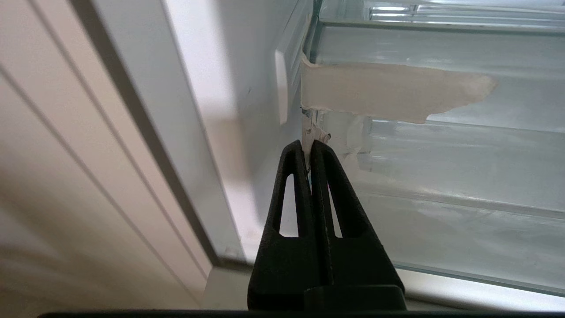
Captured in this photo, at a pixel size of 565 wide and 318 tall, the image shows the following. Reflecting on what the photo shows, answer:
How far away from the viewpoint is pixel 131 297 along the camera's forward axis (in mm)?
530
